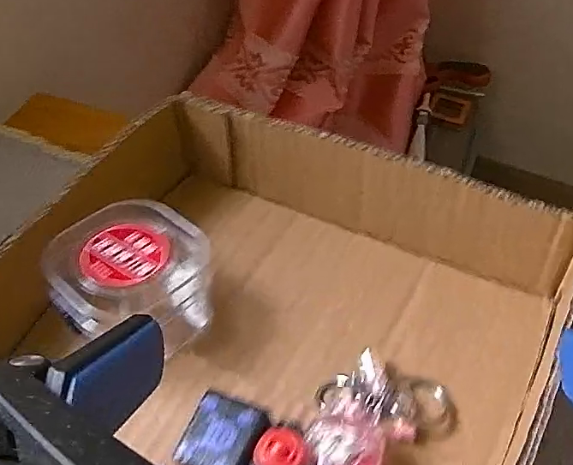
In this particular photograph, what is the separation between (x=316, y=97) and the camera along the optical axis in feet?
2.509

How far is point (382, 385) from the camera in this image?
286 mm

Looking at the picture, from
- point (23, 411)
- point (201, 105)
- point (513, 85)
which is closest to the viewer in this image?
point (23, 411)

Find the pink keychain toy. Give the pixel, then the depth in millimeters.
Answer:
[354, 448], 246 millimeters

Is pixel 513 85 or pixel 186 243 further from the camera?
pixel 513 85

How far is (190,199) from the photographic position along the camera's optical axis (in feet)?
1.293

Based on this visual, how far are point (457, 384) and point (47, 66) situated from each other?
49.1 cm

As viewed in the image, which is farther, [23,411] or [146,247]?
[146,247]

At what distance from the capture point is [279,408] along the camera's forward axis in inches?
11.54

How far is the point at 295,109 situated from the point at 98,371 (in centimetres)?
67.5

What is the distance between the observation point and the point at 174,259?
304 mm

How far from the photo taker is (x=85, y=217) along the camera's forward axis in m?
0.321

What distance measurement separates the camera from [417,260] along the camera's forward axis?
1.170 feet

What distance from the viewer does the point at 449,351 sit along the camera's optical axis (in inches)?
12.38

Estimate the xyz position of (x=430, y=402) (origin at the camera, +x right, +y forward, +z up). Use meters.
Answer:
(0.067, 0.293, -0.082)

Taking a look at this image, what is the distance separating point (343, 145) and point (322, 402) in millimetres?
134

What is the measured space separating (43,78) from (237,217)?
1.068 ft

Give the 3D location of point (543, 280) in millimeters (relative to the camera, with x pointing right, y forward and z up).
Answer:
(137, 323, -27)
